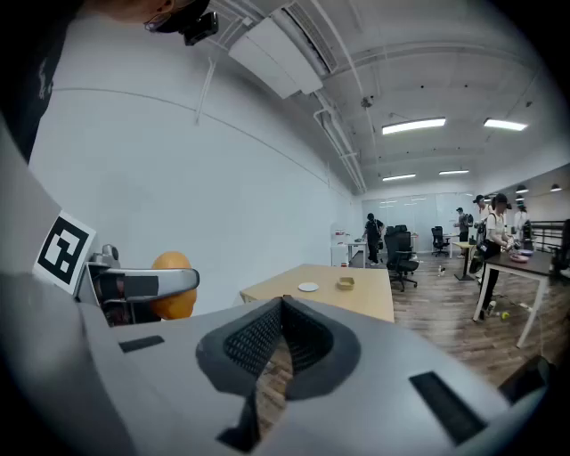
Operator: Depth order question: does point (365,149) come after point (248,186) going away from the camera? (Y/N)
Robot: Y
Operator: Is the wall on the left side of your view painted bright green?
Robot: No, it's white.
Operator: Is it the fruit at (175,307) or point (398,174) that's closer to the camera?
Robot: the fruit at (175,307)
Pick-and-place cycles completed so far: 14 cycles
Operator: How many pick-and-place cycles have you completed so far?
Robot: I have completed 14 cycles so far.
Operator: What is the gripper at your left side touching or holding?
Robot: It has a rounded orange object, which looks like a fruit, at its fingers.
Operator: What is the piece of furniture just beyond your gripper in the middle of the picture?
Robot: It is a table with a light wood-coloured top.
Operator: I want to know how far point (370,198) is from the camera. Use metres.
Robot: approximately 4.52 m
